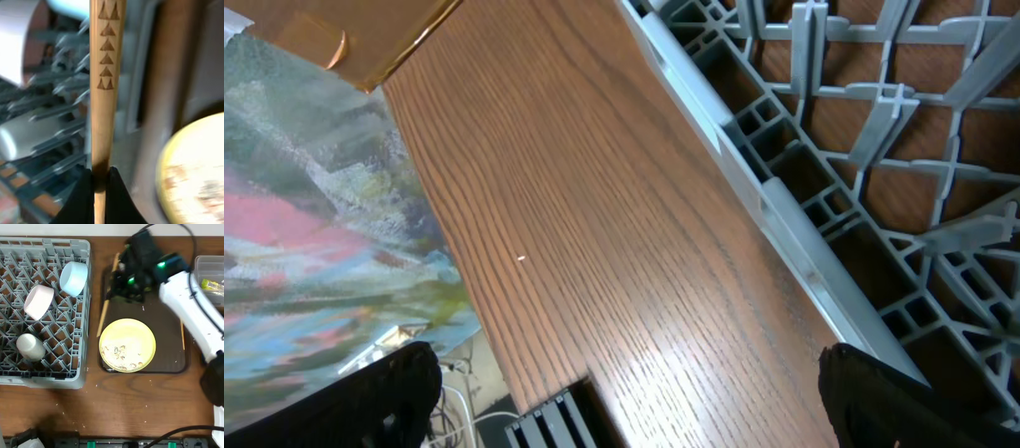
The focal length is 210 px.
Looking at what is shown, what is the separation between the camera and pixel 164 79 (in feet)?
0.82

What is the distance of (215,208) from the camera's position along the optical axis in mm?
248

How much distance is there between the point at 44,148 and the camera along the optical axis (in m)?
0.31

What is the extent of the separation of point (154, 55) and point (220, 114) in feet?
0.32

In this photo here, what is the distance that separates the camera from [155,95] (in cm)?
26.1

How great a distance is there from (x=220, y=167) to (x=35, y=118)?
231mm

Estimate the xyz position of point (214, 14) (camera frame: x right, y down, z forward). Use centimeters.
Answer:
(9.8, -9.4, 20.6)

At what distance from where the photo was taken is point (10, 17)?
0.752ft

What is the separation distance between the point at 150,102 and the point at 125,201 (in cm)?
21.0

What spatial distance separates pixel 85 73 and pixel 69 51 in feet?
0.14

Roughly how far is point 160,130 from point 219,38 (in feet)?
0.40

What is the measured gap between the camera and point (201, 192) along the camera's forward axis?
25.3cm

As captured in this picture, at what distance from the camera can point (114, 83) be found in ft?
0.23

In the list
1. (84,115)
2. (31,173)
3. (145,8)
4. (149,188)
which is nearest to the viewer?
(145,8)

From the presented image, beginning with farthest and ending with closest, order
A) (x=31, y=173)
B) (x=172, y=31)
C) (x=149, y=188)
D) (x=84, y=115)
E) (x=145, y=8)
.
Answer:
(x=31, y=173), (x=84, y=115), (x=149, y=188), (x=172, y=31), (x=145, y=8)

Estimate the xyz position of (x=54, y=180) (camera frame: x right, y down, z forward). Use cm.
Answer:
(-11.0, 13.0, 39.3)

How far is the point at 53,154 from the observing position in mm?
389

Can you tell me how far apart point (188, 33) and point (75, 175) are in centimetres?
28.5

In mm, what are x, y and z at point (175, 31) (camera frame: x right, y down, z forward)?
(68, -86, 230)

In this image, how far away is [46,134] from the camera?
327 mm

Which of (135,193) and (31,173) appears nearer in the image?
(135,193)

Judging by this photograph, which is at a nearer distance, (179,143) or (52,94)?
(179,143)
